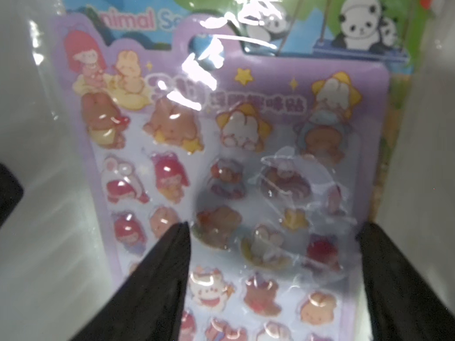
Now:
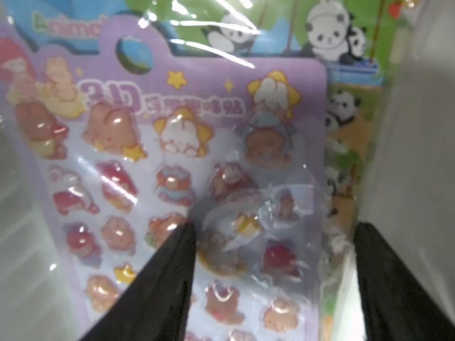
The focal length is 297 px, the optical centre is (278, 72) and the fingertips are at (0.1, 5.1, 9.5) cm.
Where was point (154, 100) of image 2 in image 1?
[219, 95]
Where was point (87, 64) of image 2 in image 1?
[158, 58]
